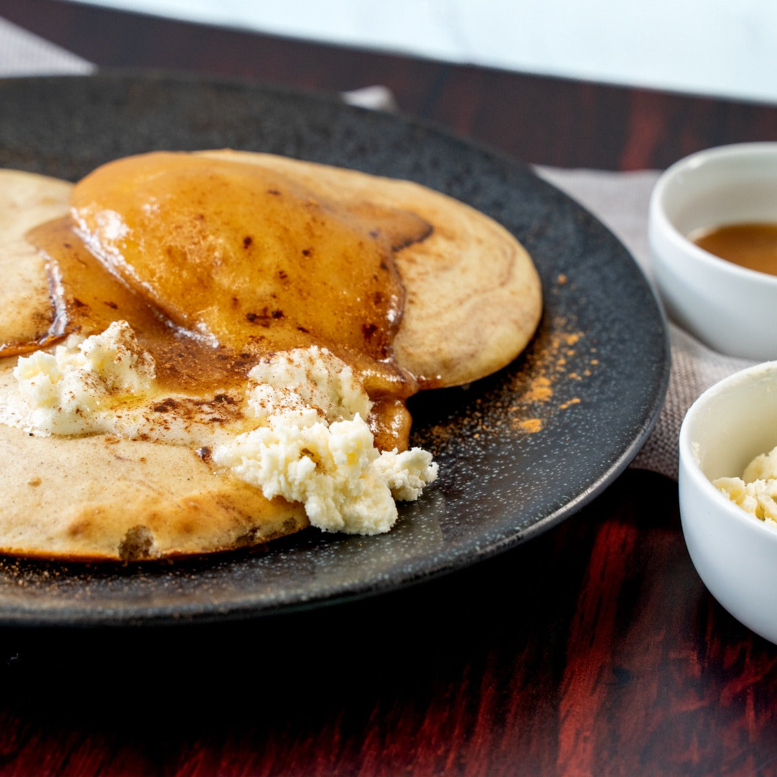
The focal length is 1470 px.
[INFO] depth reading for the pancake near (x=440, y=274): 41 centimeters.
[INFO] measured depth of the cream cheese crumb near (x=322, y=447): 33 centimeters.
